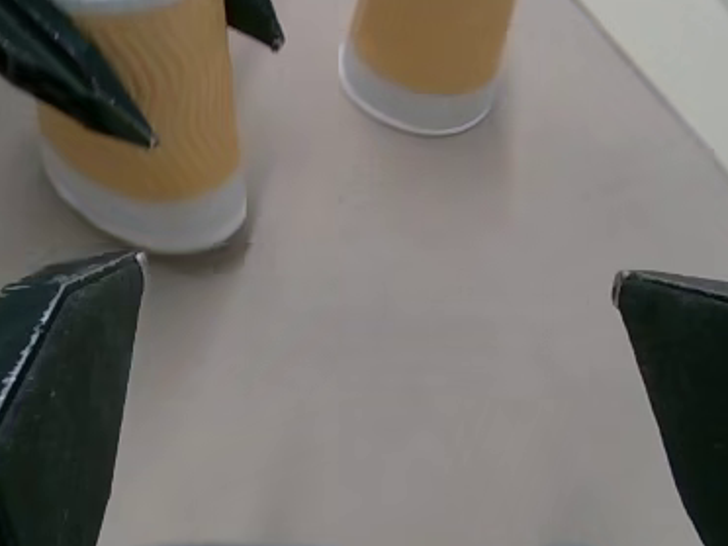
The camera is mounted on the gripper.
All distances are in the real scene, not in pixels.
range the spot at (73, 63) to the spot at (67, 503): 0.15 meters.
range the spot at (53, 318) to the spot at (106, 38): 0.16 meters.
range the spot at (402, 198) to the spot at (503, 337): 0.07 meters.
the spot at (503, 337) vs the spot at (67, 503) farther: The spot at (503, 337).
